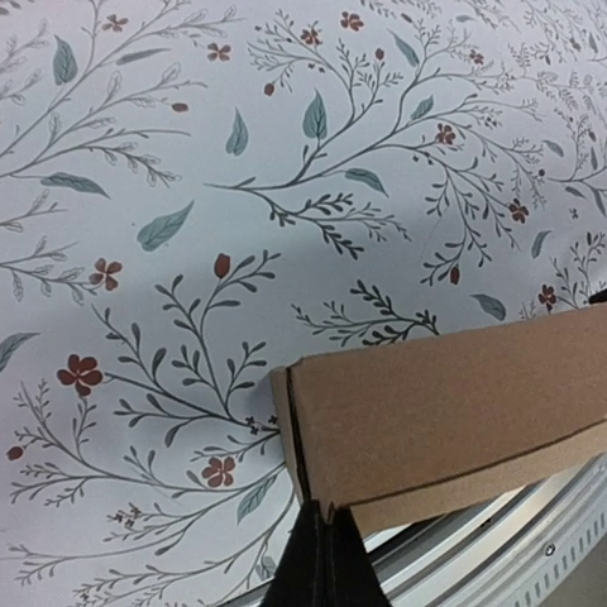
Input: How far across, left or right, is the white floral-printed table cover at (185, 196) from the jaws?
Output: 6.6 cm to the left
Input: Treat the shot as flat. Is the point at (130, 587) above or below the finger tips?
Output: below
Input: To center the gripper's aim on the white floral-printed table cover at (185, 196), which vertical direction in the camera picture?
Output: up
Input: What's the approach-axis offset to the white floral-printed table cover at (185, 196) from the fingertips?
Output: 13.3 cm
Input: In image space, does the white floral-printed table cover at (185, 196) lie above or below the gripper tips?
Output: above
